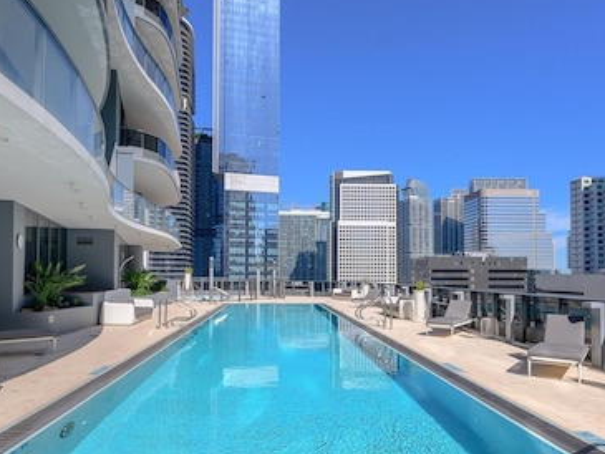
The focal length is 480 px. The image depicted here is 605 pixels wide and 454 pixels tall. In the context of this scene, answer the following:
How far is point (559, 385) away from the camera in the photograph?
5780mm

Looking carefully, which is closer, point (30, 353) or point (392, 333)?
point (30, 353)

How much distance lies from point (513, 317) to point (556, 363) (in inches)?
119

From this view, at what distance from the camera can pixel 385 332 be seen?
11532mm

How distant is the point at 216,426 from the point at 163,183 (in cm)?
1813

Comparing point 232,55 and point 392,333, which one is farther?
point 232,55

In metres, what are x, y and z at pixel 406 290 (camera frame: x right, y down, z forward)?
(3.78, 2.38, 17.48)

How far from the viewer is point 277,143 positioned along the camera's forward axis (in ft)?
254

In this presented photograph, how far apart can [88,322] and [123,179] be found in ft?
18.7

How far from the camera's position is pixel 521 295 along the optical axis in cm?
896

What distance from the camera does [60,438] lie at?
4.19 meters

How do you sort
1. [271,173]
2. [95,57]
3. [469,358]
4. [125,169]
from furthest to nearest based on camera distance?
[271,173] → [125,169] → [95,57] → [469,358]

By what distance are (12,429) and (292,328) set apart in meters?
10.3

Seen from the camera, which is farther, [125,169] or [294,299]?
[294,299]

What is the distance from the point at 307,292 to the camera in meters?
28.0

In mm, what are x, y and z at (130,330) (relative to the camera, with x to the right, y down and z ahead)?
(-4481, 2708, 12075)

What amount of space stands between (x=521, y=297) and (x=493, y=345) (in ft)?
3.43

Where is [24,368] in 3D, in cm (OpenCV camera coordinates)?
(-413, 211, 679)

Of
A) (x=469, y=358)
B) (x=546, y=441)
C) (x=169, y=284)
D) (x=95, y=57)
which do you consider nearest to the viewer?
(x=546, y=441)

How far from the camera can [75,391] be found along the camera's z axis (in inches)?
212

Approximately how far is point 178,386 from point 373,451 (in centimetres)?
353

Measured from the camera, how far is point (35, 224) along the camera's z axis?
1232 cm

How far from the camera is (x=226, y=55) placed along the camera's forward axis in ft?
257
